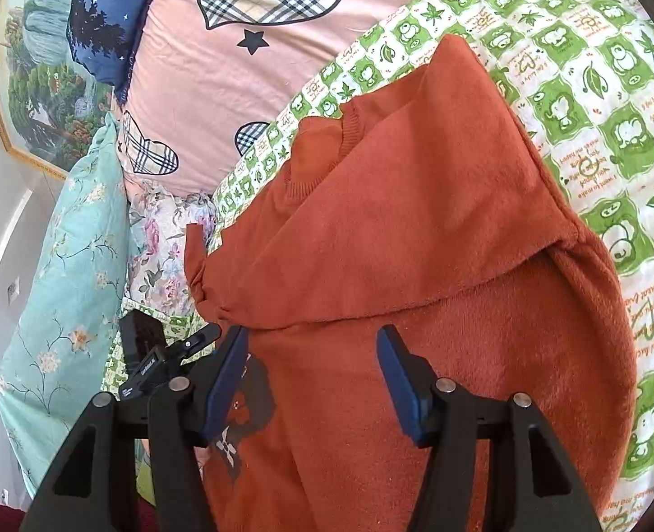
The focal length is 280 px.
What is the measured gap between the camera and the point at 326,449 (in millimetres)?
173

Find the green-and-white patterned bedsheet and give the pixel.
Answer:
[607,110]

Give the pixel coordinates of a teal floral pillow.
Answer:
(70, 255)

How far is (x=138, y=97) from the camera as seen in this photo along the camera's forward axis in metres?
0.39

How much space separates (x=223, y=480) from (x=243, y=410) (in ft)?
0.37

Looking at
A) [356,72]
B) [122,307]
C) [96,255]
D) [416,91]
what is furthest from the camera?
[122,307]

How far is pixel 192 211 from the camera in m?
0.68

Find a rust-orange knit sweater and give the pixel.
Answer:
(404, 241)

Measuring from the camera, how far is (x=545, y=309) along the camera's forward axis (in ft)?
0.35

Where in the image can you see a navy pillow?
(106, 20)

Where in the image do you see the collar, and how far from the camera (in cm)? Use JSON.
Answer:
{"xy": [350, 133], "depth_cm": 28.8}

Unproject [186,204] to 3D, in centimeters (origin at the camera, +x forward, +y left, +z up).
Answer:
(67.9, 38.7, 16.9)

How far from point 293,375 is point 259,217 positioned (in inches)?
10.32

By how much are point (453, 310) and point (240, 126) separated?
1.604ft

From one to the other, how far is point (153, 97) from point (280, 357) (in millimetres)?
516

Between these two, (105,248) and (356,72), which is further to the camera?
(105,248)

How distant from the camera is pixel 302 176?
0.32 m

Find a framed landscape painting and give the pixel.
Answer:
(34,74)

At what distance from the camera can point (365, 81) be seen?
0.962 ft

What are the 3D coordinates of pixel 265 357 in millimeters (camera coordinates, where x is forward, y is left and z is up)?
(296, 69, -104)

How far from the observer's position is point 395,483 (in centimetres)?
13.1

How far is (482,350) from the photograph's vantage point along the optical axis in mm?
129

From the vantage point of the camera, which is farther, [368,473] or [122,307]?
[122,307]
